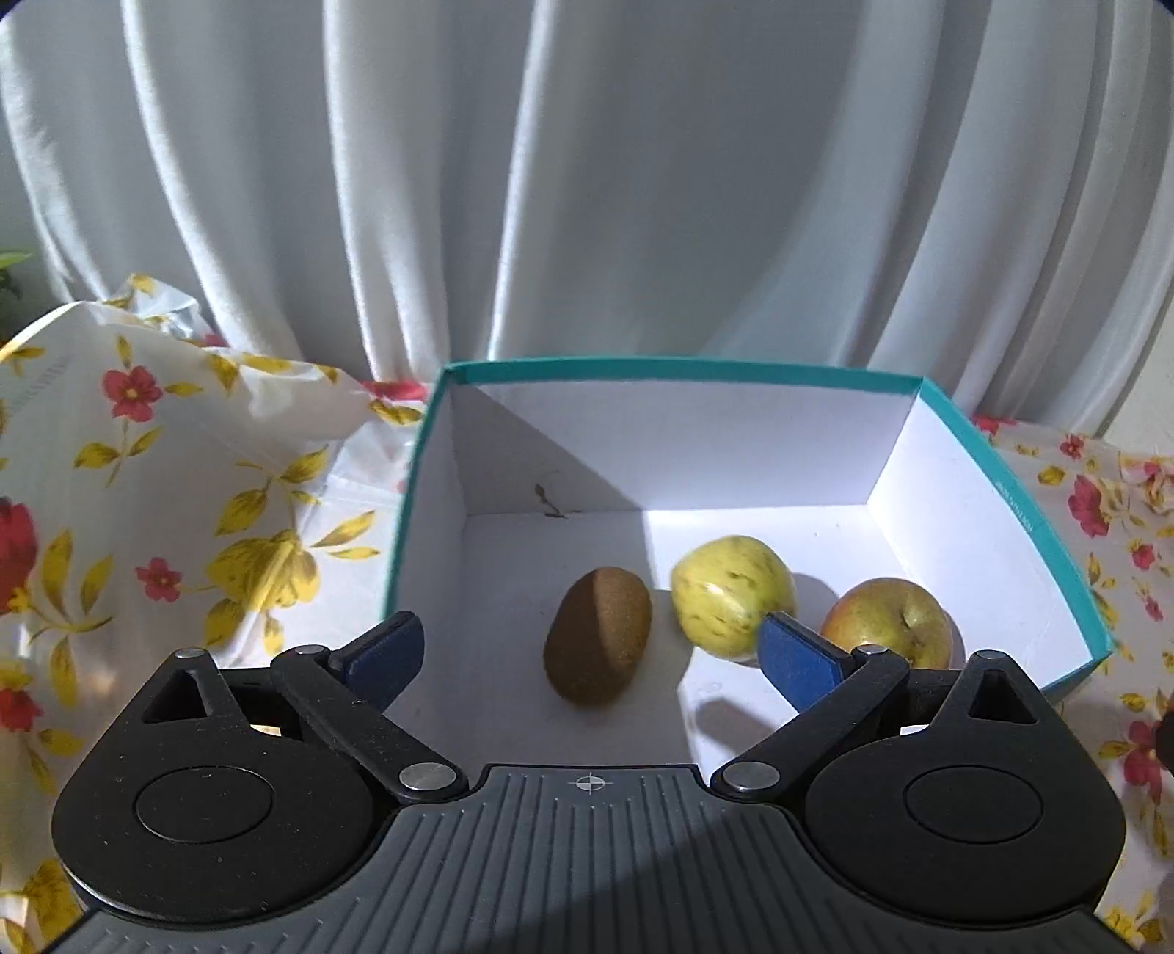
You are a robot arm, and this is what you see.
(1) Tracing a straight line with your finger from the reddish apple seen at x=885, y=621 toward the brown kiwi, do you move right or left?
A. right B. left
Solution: B. left
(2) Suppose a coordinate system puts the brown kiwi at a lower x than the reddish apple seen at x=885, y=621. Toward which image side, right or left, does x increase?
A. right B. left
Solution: A. right
